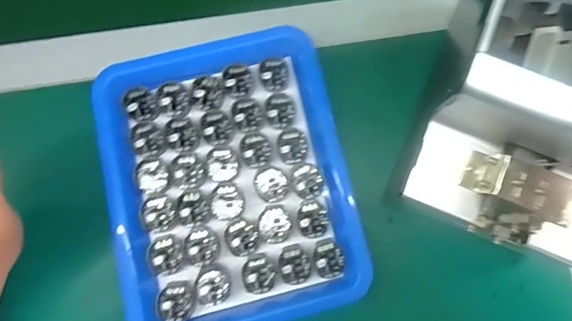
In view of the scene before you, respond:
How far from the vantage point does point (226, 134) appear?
356 mm

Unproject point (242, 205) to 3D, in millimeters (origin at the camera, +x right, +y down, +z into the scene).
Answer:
(-32, 34, 349)

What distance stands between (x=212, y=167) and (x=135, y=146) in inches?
2.44

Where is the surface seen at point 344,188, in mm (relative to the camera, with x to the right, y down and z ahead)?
(46, 21, 337)

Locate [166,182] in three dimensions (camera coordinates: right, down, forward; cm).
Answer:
(-9.0, 1.6, 35.6)

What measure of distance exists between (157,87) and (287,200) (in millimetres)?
138

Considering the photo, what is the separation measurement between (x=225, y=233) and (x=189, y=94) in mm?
114

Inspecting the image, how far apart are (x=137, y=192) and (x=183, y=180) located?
3.5 cm

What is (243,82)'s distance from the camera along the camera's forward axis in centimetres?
36.0

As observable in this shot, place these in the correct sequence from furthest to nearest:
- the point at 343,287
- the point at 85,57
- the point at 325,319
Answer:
the point at 85,57 > the point at 325,319 > the point at 343,287

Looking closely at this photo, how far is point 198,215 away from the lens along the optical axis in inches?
13.76

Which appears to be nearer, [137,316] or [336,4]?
[137,316]

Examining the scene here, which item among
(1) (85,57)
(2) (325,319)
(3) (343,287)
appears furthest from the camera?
(1) (85,57)

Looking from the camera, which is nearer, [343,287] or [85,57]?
[343,287]

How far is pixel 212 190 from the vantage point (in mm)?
352

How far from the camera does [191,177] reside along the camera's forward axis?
355 mm

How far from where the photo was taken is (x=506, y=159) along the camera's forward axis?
0.246 meters

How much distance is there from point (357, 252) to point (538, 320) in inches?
5.92

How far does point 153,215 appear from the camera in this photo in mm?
352

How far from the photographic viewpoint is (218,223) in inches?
13.69

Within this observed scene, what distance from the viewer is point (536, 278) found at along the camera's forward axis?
331 mm

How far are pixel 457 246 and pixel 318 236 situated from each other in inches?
4.52
